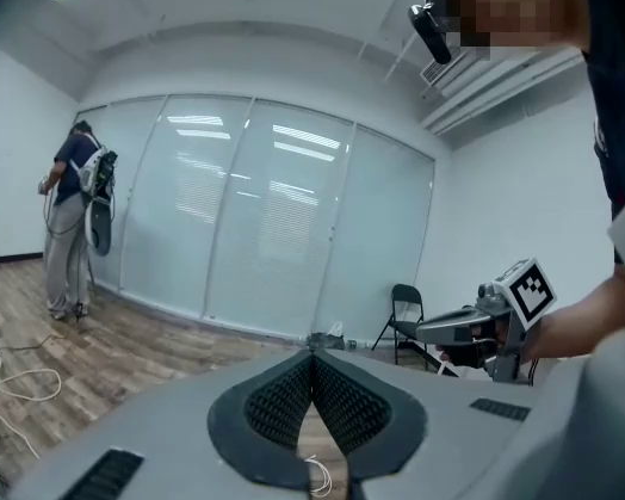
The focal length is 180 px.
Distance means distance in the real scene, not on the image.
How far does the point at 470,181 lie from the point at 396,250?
123.0 cm

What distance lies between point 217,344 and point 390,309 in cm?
180.0

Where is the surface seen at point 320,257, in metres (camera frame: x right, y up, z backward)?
(0.076, -0.069, -1.742)

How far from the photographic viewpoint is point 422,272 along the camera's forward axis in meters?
1.916

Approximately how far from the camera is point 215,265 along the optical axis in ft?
5.230

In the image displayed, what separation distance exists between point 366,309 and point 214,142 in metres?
2.374

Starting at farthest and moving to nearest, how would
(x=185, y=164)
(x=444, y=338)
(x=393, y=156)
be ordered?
(x=393, y=156)
(x=185, y=164)
(x=444, y=338)

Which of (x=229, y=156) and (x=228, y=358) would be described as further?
(x=229, y=156)

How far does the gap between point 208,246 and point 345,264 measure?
1.359 metres

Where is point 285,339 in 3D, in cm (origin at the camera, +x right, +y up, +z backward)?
(-27.1, -90.5, -167.8)

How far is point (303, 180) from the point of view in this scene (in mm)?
1699

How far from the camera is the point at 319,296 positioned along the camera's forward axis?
1.750 meters

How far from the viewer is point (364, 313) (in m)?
1.836

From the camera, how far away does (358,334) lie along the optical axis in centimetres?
183.4

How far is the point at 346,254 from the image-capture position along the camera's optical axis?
1.786 m

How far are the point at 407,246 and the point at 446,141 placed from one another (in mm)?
1669

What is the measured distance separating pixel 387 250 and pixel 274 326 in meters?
1.422

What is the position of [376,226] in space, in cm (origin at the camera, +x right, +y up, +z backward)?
(66.9, 25.5, -183.1)

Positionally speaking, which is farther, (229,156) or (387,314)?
(387,314)

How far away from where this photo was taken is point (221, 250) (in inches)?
62.99

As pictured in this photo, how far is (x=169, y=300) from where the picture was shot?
60.14 inches

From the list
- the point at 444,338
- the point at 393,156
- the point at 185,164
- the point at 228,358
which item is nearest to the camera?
the point at 444,338

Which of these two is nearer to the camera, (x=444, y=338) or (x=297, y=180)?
(x=444, y=338)
